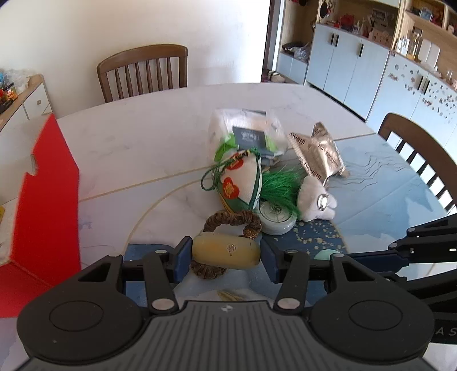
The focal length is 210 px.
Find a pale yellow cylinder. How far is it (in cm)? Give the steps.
Pixel: (211, 249)
Opposite edges: (223, 267), (228, 234)
Span in pixels = √((228 − 223)² + (267 − 234)²) = 33 px
Real span ≈ 2.4 cm
Distance from the camera = focal length × real span ÷ span in pixels = 210 × 2.4 ÷ 33 = 15.3 cm
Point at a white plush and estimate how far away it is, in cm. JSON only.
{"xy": [311, 188], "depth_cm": 23.2}
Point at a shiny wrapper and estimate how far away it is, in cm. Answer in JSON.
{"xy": [319, 156], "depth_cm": 26.1}
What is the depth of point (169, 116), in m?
0.382
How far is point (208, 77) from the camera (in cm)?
114.4
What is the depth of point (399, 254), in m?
0.111
